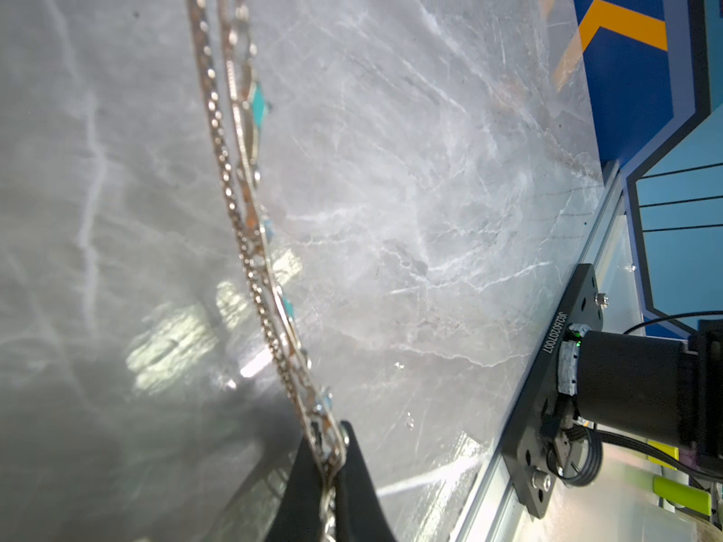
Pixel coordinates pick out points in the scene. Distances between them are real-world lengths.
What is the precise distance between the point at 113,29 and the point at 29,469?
0.091 m

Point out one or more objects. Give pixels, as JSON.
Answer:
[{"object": "silver necklace", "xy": [250, 245]}]

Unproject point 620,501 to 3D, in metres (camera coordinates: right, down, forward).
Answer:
(0.312, 0.262, 0.411)

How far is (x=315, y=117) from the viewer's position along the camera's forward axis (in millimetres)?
103

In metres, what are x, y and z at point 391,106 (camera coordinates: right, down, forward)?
(0.012, -0.065, 0.129)

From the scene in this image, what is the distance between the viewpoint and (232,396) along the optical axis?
3.26 inches

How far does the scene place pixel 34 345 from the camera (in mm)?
55

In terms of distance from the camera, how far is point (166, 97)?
0.234ft

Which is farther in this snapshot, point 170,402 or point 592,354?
point 592,354

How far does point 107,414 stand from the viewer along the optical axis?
0.063 meters

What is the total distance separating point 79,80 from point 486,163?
0.185 metres

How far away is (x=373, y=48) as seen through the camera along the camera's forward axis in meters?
0.123

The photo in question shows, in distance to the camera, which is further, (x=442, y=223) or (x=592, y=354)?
(x=592, y=354)

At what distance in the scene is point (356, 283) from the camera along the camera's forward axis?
0.378 feet

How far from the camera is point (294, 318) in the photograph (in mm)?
97

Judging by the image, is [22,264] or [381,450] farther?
[381,450]

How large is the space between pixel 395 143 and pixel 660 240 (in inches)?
19.62

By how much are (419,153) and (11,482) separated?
0.158m
